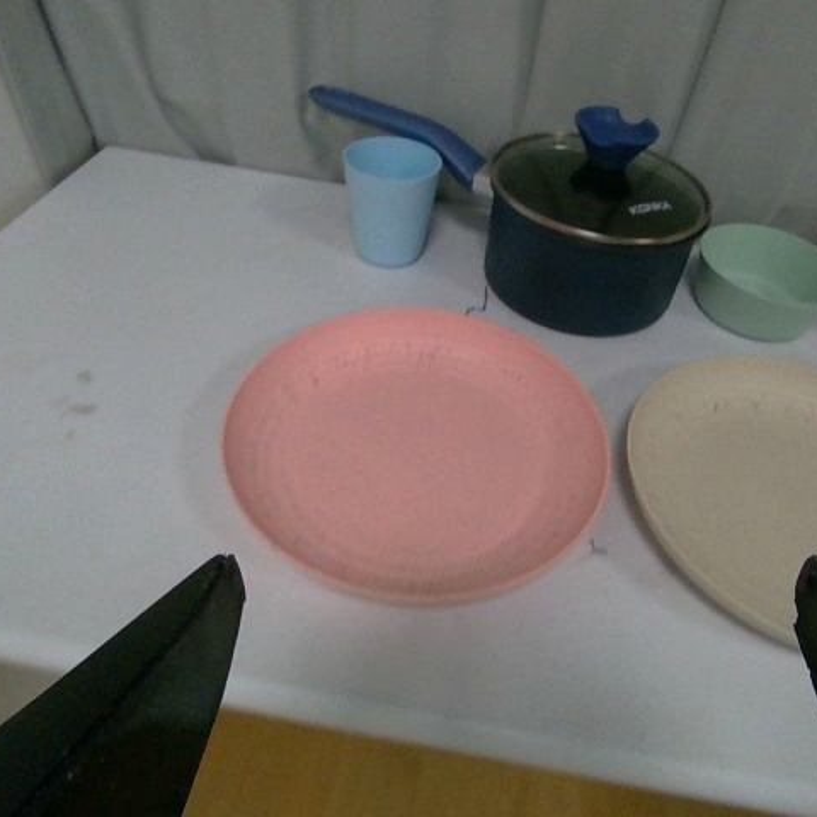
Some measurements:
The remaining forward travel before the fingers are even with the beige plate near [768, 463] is 288 mm.
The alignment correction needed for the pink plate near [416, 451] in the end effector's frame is 25 mm to the left and 157 mm down.
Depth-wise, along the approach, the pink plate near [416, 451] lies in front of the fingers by 273 mm.
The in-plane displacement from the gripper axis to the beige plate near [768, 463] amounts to 203 mm to the right and 176 mm down.
